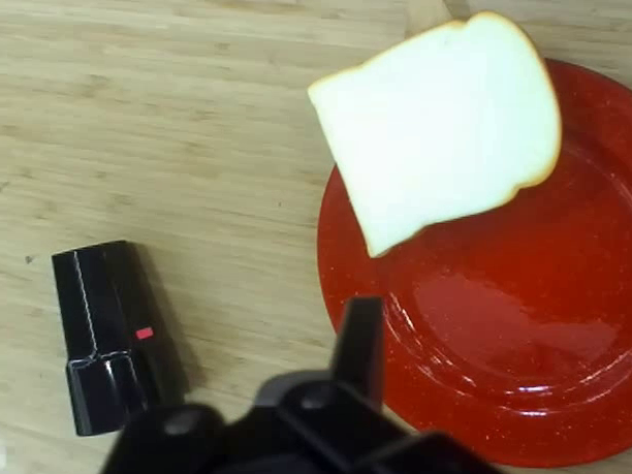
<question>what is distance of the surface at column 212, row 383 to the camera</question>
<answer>That's 61.0 cm.</answer>
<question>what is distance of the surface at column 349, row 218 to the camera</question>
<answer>That's 49.5 cm.</answer>
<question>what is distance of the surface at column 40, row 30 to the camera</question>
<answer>That's 59.8 cm.</answer>
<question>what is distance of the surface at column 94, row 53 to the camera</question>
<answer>That's 58.1 cm.</answer>
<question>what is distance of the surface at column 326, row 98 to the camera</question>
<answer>That's 43.5 cm.</answer>
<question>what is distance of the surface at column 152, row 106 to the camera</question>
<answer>That's 56.9 cm.</answer>
